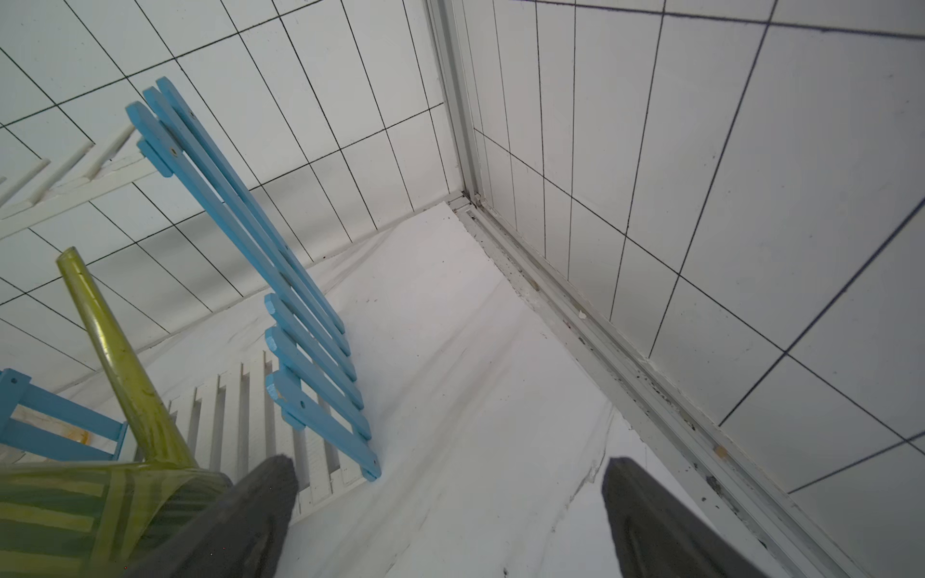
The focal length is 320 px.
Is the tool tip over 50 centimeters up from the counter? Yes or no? No
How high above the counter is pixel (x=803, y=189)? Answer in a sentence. Relative to the counter, the height of pixel (x=803, y=189) is 19.0 centimeters.
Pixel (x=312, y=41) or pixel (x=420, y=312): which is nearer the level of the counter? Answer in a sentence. The one that's lower is pixel (x=420, y=312).
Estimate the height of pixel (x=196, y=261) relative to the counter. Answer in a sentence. Relative to the counter, the height of pixel (x=196, y=261) is 7.5 centimeters.
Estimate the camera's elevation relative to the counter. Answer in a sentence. The camera is 32.0 centimeters above the counter.
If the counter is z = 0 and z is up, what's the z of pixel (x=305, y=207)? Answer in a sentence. Measured up from the counter, pixel (x=305, y=207) is at 7.4 centimeters.
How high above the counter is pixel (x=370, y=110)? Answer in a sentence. Measured up from the counter, pixel (x=370, y=110) is at 16.6 centimeters.
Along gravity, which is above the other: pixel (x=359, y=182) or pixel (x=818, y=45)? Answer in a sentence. The one that's higher is pixel (x=818, y=45).
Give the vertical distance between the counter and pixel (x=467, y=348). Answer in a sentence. Measured up from the counter, pixel (x=467, y=348) is at 0.0 centimeters.
